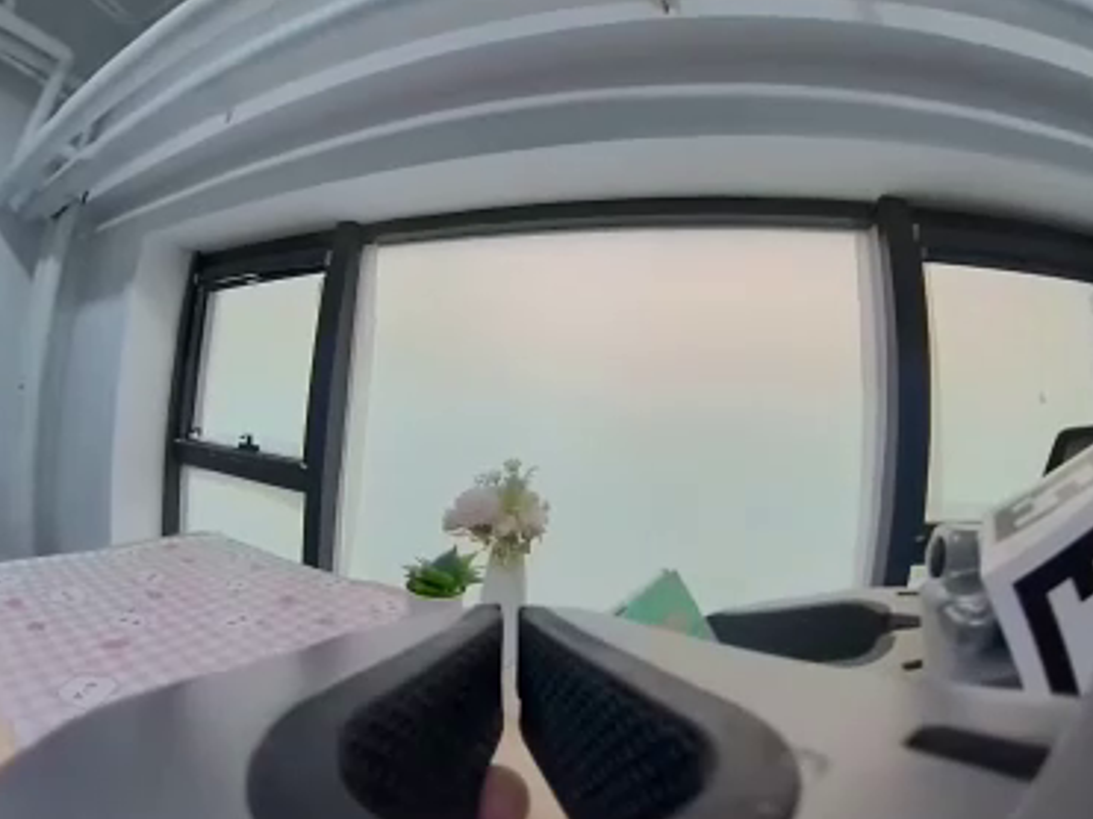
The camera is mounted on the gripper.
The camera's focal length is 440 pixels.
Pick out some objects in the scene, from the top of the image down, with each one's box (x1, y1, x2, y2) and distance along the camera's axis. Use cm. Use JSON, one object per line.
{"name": "green potted plant", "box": [404, 548, 480, 601], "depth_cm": 72.4}
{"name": "flower vase", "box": [480, 554, 527, 719], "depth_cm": 67.2}
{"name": "green book", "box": [616, 569, 716, 639], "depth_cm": 18.6}

